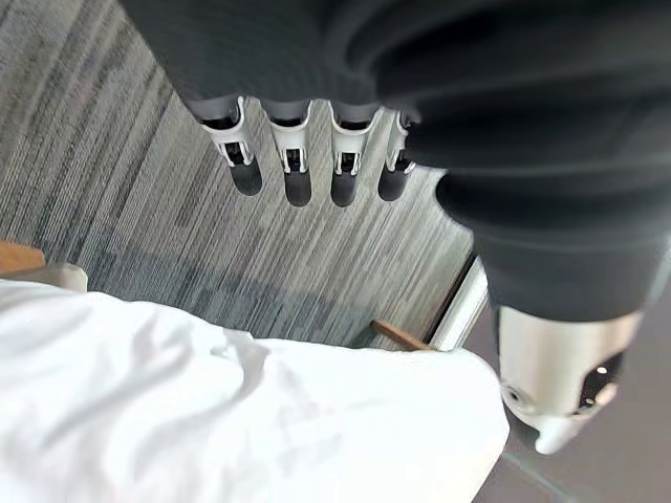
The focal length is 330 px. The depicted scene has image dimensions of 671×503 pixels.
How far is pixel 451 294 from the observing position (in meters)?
1.489

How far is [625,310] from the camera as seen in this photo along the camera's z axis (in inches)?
2.49

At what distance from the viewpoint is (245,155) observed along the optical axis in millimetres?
139

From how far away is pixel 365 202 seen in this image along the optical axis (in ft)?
3.379

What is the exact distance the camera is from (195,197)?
0.721 m

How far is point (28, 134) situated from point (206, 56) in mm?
649

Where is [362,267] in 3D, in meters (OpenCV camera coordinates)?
(0.068, -0.009, 1.131)

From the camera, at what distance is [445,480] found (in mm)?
450

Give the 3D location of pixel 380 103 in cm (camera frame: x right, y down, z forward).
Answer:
(0.8, -3.5, 7.0)

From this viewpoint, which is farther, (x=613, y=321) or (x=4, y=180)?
(x=4, y=180)

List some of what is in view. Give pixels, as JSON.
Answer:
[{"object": "duvet", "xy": [211, 420]}, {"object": "wooden bed leg", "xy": [397, 334]}]

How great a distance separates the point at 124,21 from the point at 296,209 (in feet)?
1.616

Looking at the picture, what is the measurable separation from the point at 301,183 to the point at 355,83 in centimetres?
9.8

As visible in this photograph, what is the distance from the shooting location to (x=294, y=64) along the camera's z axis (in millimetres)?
68

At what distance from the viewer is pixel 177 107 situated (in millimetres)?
636

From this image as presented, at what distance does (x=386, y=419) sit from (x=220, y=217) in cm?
59.1

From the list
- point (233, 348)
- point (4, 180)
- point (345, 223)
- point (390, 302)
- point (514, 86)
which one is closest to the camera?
point (514, 86)

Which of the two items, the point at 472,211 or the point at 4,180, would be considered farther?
the point at 4,180
